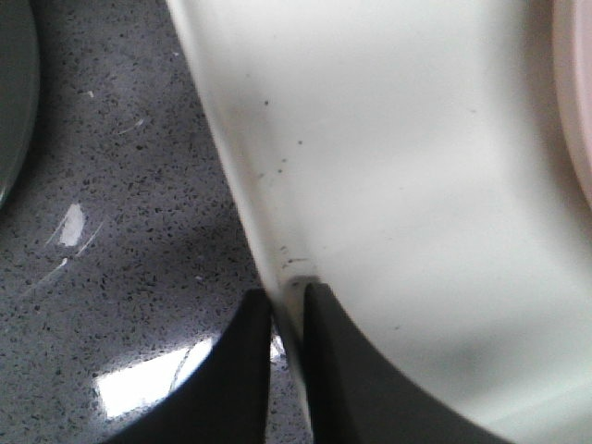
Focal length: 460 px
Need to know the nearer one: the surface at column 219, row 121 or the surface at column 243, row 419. surface at column 243, row 419
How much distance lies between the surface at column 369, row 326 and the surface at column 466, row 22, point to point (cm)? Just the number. 9.2
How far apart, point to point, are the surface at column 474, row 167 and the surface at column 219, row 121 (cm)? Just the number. 7.6
